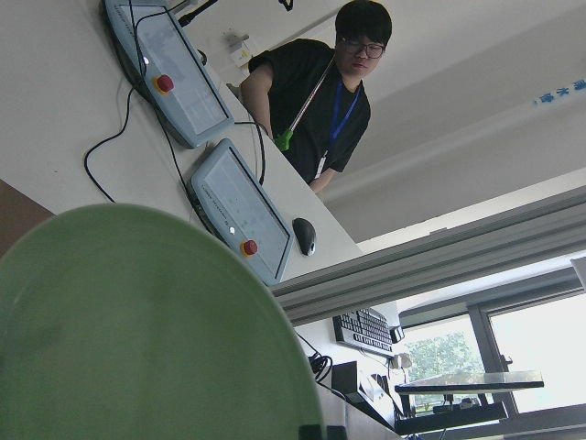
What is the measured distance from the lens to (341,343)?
1174 millimetres

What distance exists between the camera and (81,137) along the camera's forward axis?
62.1 centimetres

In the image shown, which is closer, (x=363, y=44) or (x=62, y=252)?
(x=62, y=252)

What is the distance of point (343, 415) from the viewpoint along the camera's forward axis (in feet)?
2.684

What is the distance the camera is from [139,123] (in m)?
0.743

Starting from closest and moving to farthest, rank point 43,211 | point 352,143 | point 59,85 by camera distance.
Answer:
point 43,211 → point 59,85 → point 352,143

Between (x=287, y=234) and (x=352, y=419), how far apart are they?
16.97 inches

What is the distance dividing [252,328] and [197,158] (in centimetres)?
69.5

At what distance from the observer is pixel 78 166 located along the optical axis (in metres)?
0.600

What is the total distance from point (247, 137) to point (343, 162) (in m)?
0.764

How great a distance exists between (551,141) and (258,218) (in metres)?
1.846

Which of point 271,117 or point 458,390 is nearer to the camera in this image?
point 458,390

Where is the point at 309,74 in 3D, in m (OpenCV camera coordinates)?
(0.058, -0.518, 1.495)

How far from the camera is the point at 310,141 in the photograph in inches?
61.44

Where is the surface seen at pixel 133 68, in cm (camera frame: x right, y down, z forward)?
(-28.5, -27.4, 75.7)

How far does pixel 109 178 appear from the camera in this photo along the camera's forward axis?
2.105ft

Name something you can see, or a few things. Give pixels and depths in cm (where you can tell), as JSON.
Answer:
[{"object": "plate", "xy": [137, 330]}, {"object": "seated person", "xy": [320, 92], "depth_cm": 152.8}]

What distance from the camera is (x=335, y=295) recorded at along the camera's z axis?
0.481 metres
